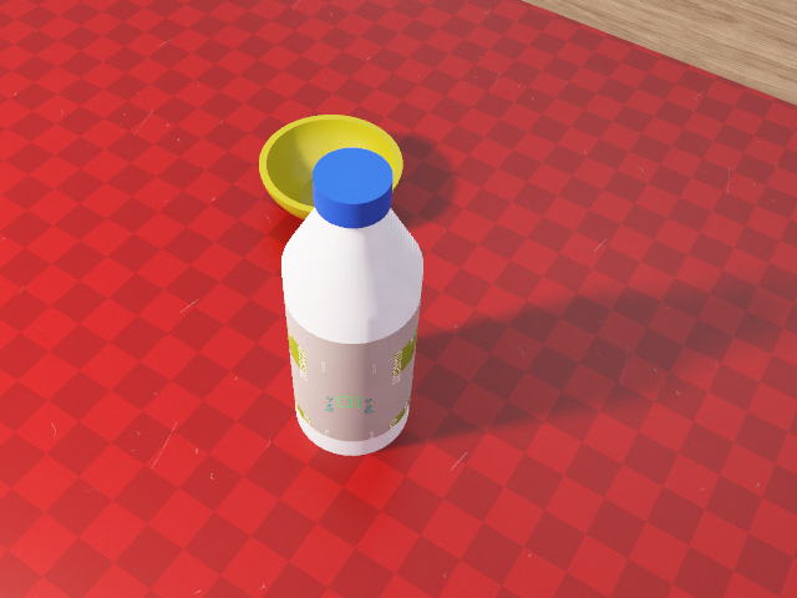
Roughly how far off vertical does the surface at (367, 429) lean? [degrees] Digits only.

0

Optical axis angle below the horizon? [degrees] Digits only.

52

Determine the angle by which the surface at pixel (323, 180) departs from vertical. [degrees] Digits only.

90

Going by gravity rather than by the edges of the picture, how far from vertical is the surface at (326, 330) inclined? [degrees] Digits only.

0

